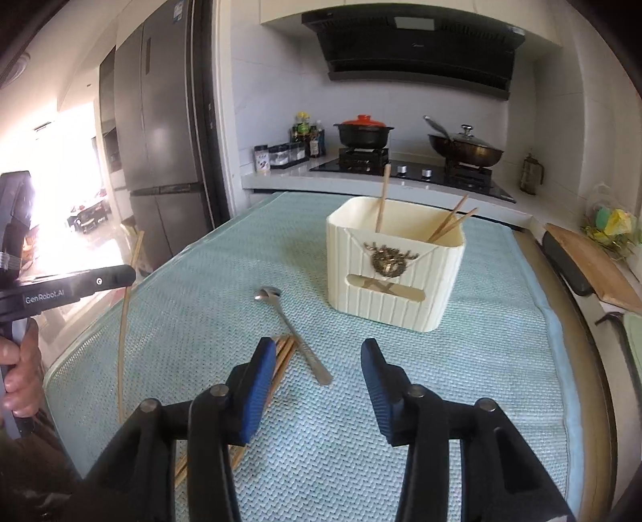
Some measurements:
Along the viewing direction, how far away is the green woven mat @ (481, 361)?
approx. 23.9 centimetres
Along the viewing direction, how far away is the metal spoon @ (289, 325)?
approx. 31.2 centimetres
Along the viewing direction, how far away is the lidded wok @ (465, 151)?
approx. 64.6 centimetres
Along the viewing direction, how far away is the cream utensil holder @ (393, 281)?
approx. 26.6 centimetres
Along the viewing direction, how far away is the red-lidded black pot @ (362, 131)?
approx. 80.1 centimetres
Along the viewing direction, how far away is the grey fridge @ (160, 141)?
approx. 83.6 centimetres
